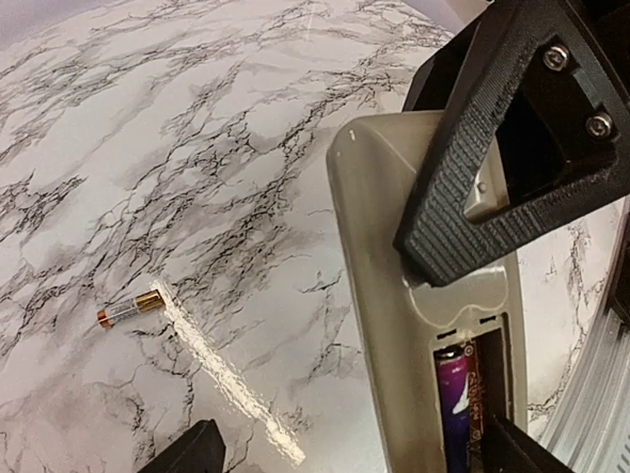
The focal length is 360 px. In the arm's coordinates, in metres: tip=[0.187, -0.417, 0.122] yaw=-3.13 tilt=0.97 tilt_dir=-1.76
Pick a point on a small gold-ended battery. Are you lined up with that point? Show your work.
Small gold-ended battery: at (122, 311)
Going straight down, the gripper lands at: (298, 442)
Offset right in the image ≈ -0.115 m
Offset up in the image ≈ 0.066 m
Image right, in the arm's axes = (cos(yaw), sin(yaw)) = (cos(-3.13), sin(-3.13)) = (-1.000, -0.012)
Image up, in the arm's axes = (-sin(yaw), cos(yaw)) = (0.012, -1.000)
Move = offset right × image right + offset up × image up = -0.115 × (-1.000, -0.012) + 0.066 × (0.012, -1.000) = (0.116, -0.065) m
Target = tip + move = (0.187, -0.417) + (0.116, -0.065) = (0.303, -0.482) m
Distance to move = √(0.116² + (-0.065)²) = 0.133 m
Lined up (within 0.02 m)? 0.133 ≥ 0.02, so no
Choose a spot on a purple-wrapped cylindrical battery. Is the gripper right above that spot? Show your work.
Purple-wrapped cylindrical battery: at (452, 362)
Going straight down, the gripper lands at: (298, 442)
Offset right in the image ≈ 0.019 m
Offset up in the image ≈ 0.019 m
Image right, in the arm's axes = (cos(yaw), sin(yaw)) = (cos(-3.13), sin(-3.13)) = (-1.000, -0.012)
Image up, in the arm's axes = (-sin(yaw), cos(yaw)) = (0.012, -1.000)
Move = offset right × image right + offset up × image up = 0.019 × (-1.000, -0.012) + 0.019 × (0.012, -1.000) = (-0.019, -0.019) m
Target = tip + move = (0.187, -0.417) + (-0.019, -0.019) = (0.168, -0.436) m
Distance to move = √((-0.019)² + (-0.019)²) = 0.027 m
Lined up (within 0.02 m)? 0.027 ≥ 0.02, so no
